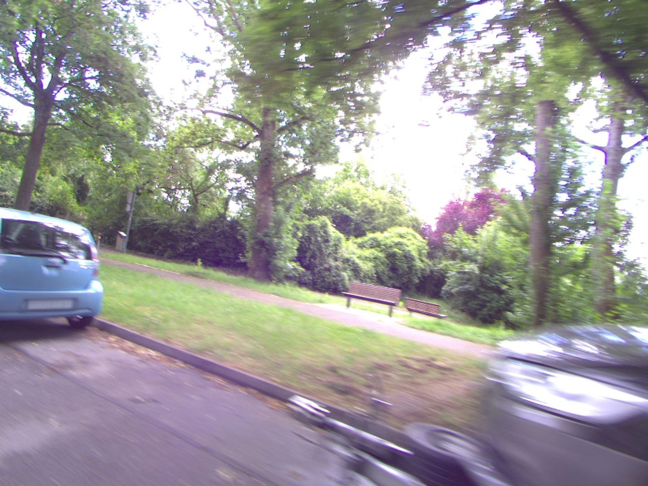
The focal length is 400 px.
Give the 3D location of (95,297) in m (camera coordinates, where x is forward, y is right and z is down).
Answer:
(5.37, -3.18, 0.72)

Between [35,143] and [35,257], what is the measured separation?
11.1m

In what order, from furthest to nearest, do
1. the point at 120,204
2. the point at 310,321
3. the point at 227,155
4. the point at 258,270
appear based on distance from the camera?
the point at 120,204, the point at 227,155, the point at 258,270, the point at 310,321

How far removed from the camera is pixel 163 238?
23.5 m

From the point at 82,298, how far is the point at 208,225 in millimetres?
18328

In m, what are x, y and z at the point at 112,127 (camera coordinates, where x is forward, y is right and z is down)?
(12.53, -6.78, -3.52)

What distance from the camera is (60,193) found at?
26.9m

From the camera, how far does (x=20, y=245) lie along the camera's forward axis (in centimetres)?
563

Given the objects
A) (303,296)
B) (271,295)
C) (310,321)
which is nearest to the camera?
(310,321)

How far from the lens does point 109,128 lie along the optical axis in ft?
48.4

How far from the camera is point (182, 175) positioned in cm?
2628

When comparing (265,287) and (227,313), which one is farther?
(265,287)

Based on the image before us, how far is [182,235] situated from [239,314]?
17.2m

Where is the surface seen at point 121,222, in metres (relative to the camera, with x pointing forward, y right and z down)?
(23.98, -12.49, -1.18)

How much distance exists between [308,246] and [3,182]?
22133 millimetres

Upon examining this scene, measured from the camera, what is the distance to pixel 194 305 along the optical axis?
7.31 meters

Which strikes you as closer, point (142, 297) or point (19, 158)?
point (142, 297)

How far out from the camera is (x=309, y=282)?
2146 cm

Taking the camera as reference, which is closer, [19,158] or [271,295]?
[271,295]

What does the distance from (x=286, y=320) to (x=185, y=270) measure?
8.49 meters

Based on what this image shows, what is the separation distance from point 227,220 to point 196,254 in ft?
8.66

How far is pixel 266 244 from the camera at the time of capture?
1582cm

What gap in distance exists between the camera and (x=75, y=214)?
28.1 metres
